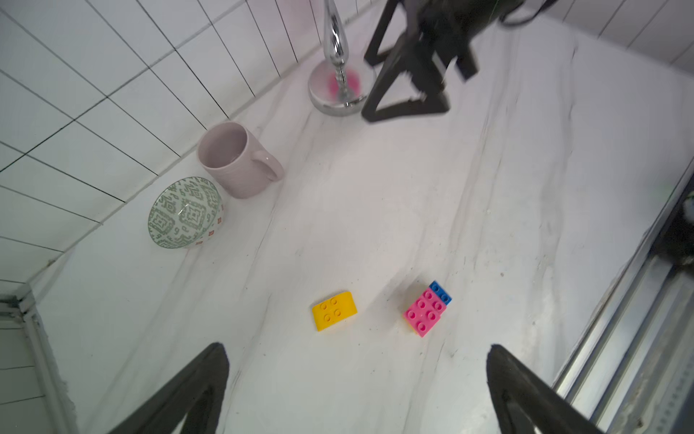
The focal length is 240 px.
- Which way should I jog the tool to line it up with the blue brick at (435, 285), left or right? Answer in a sentence.
- Relative to the end effector, the blue brick at (435, 285) falls on the right.
- find the forward offset of the yellow lego brick at (331, 311) from the fingertips along the approach axis
Answer in a sentence.
- Along the gripper's pointing direction, the yellow lego brick at (331, 311) lies ahead of the fingertips by 19.2 cm.
- Could you tell me how far to the left or right the yellow lego brick at (331, 311) is from the fingers? Answer in a sentence.
- Measured sideways from the fingers, the position of the yellow lego brick at (331, 311) is 3.9 cm left.
